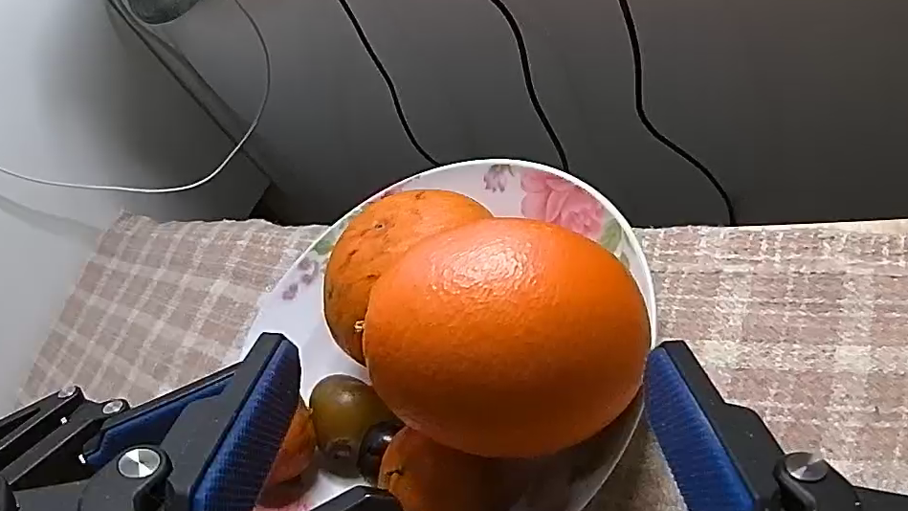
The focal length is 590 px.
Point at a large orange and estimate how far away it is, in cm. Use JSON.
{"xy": [508, 334], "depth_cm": 12.5}
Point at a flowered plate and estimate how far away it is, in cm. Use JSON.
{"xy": [513, 188], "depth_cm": 23.6}
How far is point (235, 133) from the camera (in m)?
0.617
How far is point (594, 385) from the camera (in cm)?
12.9
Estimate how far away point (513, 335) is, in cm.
12.5
